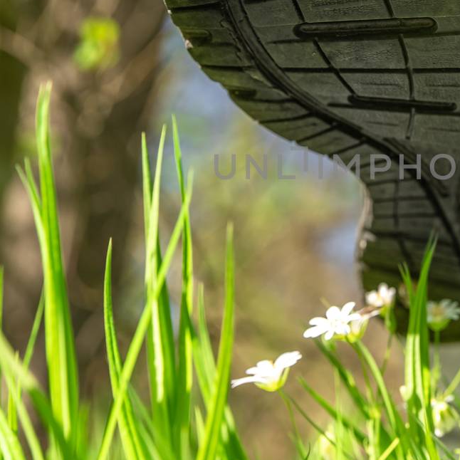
farther from camera (the white flower at (270,372) vs the green grass blade at (221,372)) ... The white flower
real length of the white flower at (270,372) ... 0.022 meters
the white flower at (270,372) / the green grass blade at (221,372) distance ... 0.072 meters
